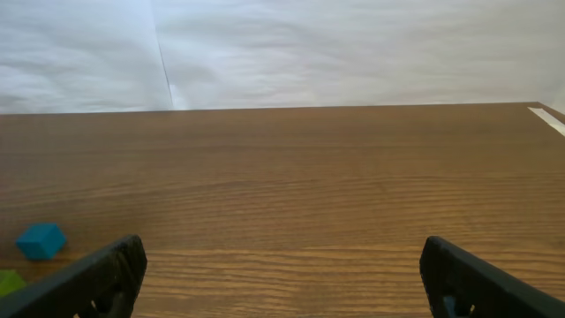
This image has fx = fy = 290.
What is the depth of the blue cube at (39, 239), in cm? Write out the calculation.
True span ≈ 4.2 cm
Opposite edges: (28, 227), (54, 255)
Apparent span = √((54 − 28)² + (255 − 227)²) = 38 px
Depth = focal length × true span / apparent span = 290 × 4.2 / 38 = 32.1 cm
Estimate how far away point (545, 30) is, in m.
0.554
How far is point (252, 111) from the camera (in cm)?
61.6
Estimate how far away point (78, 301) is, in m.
0.069
